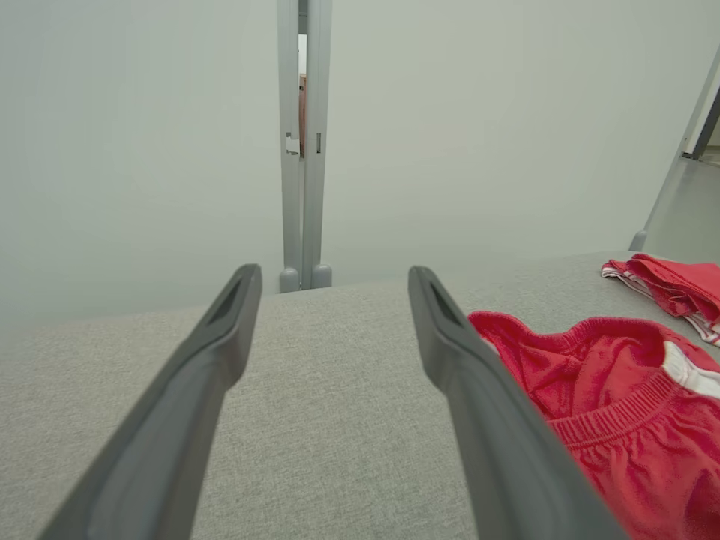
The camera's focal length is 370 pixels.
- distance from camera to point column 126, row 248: 58.6 cm
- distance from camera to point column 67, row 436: 23.1 cm
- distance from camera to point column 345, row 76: 59.3 cm
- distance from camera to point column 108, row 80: 47.0 cm
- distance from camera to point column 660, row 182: 101.1 cm
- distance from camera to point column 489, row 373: 7.4 cm
